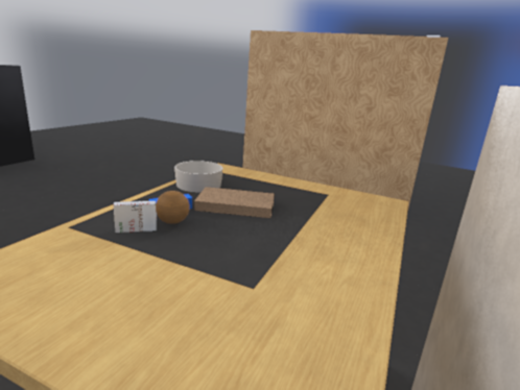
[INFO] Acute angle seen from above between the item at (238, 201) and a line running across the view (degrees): 6°
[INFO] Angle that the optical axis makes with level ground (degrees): 20°
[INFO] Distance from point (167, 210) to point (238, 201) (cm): 17.1cm
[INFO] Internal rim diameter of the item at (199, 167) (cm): 12.0cm
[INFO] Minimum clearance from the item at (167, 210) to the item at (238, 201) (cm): 4.1cm
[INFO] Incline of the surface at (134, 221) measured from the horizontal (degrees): 90°
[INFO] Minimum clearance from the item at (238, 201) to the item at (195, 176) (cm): 2.4cm
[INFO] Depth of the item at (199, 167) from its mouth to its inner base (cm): 4.3cm
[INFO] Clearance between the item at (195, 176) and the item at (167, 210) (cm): 14.7cm
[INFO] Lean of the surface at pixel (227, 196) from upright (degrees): 90°
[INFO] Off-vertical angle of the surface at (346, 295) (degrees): 90°
